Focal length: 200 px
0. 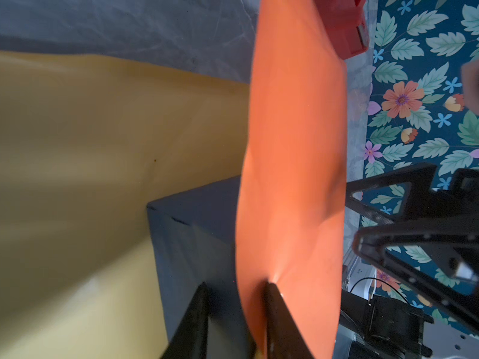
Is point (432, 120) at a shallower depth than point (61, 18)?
No.
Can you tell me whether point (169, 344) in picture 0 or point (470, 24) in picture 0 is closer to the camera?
Point (169, 344) in picture 0.
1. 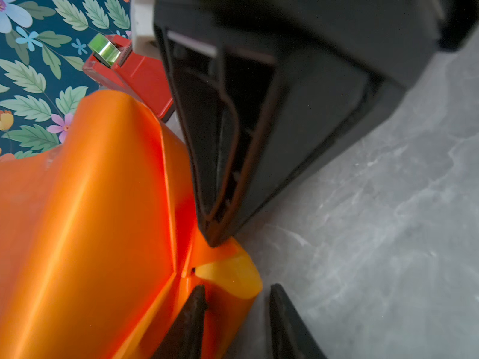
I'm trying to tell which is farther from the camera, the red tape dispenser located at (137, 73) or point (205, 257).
The red tape dispenser located at (137, 73).
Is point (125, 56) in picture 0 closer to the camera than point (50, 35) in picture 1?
Yes.
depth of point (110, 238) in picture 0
9.4 centimeters.
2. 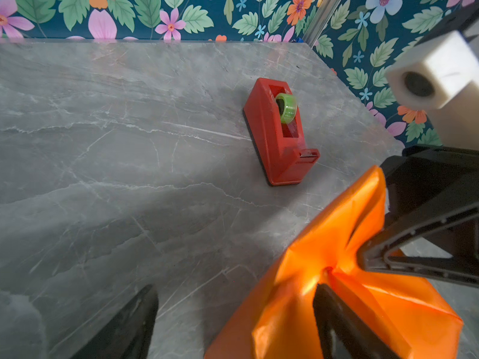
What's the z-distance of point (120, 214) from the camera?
21.6 centimeters.
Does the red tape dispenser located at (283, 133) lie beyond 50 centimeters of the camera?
No.
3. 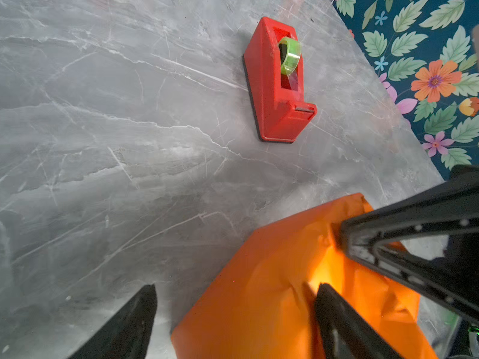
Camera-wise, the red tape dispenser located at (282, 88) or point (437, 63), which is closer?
The red tape dispenser located at (282, 88).
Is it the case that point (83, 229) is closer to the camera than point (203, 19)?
Yes.
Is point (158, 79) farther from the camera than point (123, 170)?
Yes.
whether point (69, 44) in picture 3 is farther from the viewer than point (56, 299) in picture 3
Yes.
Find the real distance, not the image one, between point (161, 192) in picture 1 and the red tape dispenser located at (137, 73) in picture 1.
15.7 centimeters.
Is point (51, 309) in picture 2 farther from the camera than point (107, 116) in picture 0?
Yes.
